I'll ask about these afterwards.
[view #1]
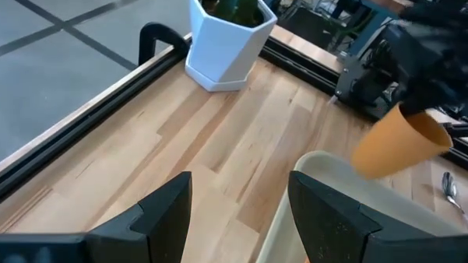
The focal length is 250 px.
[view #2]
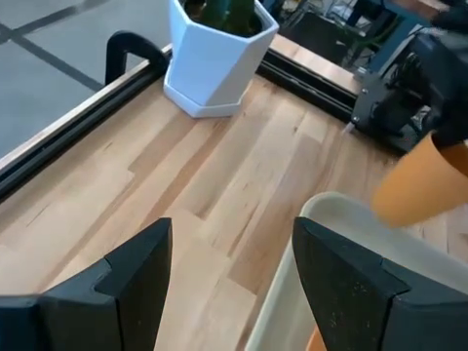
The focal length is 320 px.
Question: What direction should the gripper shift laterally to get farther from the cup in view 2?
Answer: Left.

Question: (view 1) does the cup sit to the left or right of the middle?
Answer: Right.

